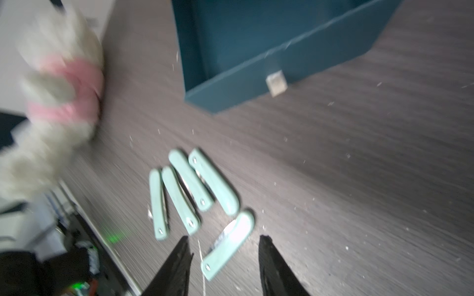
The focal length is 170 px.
Advance the TCP 6 centimetres along its approach direction: would it remain short of the knife near (236,232)? Return a boolean.
=> True
